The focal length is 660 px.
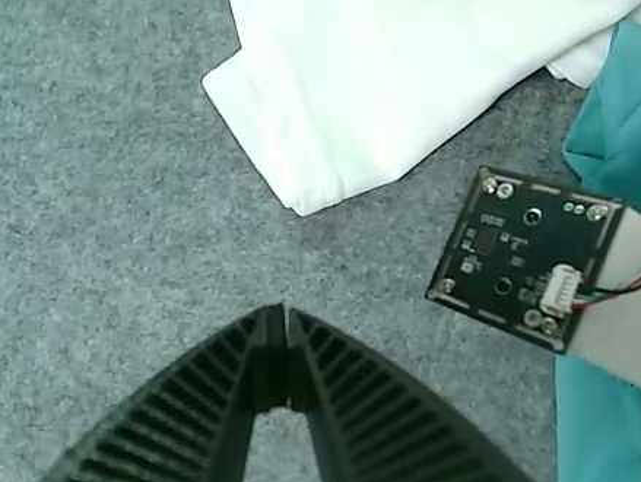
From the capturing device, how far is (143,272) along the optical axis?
314 millimetres

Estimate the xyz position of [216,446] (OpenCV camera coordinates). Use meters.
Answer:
(-0.014, 0.028, 0.092)

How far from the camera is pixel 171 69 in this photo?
326 millimetres

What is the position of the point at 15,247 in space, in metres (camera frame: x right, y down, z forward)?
(-0.153, 0.003, 0.333)

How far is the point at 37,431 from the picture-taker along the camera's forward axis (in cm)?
31.6

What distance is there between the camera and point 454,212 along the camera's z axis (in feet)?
0.926

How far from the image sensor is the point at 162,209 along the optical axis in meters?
0.316

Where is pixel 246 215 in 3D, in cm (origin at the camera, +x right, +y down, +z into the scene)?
(-3.5, -1.2, 30.5)

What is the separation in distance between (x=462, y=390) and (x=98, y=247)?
18.2 cm

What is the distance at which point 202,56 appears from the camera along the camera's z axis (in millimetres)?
322

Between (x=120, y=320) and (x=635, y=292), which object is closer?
(x=635, y=292)

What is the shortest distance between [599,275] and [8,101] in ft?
1.026

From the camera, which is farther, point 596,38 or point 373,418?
point 596,38

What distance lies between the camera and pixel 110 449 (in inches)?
3.53

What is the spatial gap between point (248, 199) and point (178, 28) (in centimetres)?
9.8

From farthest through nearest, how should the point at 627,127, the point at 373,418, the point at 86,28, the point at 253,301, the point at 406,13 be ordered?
the point at 86,28 → the point at 253,301 → the point at 406,13 → the point at 627,127 → the point at 373,418

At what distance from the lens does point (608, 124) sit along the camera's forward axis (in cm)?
25.2

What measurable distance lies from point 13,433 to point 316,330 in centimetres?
25.6

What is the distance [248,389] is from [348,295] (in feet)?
0.583

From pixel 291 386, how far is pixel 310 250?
17.6cm

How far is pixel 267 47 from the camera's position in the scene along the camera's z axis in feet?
0.975

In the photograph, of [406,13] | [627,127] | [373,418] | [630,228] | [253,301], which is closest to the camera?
[373,418]
